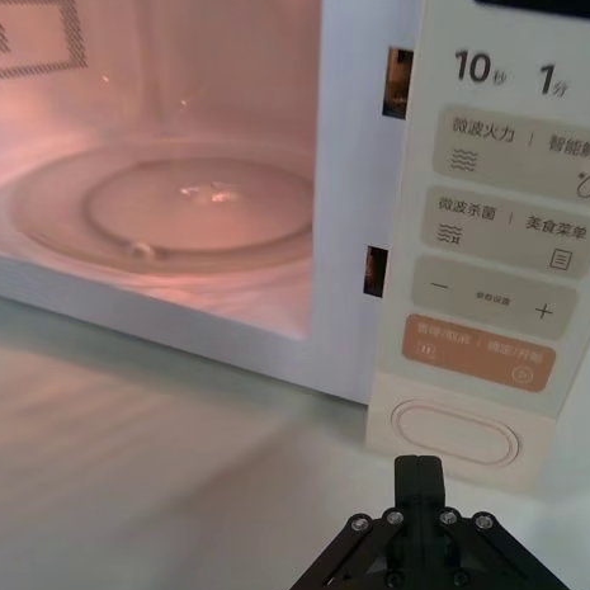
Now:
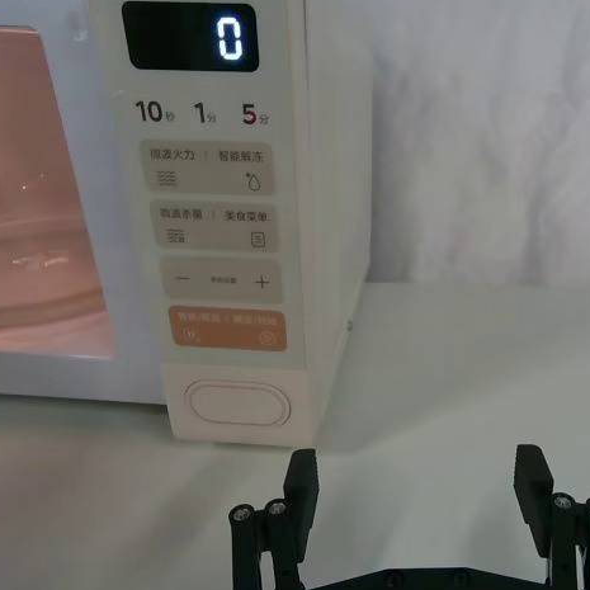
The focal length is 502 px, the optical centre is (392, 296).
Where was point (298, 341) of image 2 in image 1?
[561, 386]
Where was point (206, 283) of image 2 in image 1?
[468, 297]
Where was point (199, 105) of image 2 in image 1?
[549, 69]
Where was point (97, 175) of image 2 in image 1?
[369, 141]
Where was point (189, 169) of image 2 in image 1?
[501, 154]
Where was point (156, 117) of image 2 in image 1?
[479, 76]
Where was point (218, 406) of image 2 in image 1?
[429, 430]
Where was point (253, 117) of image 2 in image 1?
out of view
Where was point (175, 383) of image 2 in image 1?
[386, 396]
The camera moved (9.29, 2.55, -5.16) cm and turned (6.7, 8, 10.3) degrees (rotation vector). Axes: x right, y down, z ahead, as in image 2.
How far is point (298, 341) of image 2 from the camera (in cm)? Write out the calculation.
Match in image 1: (561, 386)
Lens distortion: small
Without the rotation = (561, 386) rotated by (-6.7, -8, -10.3) degrees = (508, 418)
Shift in x = 508 − 298 = 210 px
Pixels from centre = 508 − 392 = 116 px
Depth = (focal length × move right − pixels from centre × move ahead) / shift = (502 × 9.29 − 116 × (-5.16)) / 210 = (4663.58 − (-598.56)) / 210 = 5262.14 / 210 = 25.1 cm
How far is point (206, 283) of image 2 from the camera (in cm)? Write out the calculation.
Match in image 1: (468, 297)
Lens distortion: small
Without the rotation = (468, 297) rotated by (-6.7, -8, -10.3) degrees = (402, 348)
Shift in x = 402 − 206 = 196 px
Pixels from centre = 402 − 392 = 10 px
Depth = (focal length × move right − pixels from centre × move ahead) / shift = (502 × 9.29 − 10 × (-5.16)) / 196 = (4663.58 − (-51.6)) / 196 = 4715.18 / 196 = 24.1 cm
